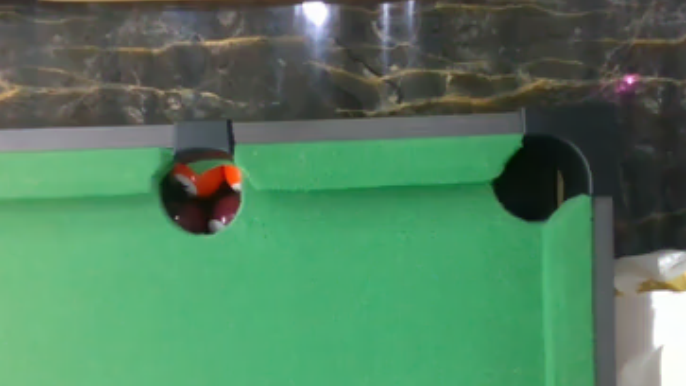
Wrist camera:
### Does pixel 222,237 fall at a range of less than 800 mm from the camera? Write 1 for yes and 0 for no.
1

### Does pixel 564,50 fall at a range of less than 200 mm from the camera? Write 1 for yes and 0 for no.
0

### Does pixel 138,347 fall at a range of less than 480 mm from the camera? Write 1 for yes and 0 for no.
1

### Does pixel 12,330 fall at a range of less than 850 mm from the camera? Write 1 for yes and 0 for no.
1

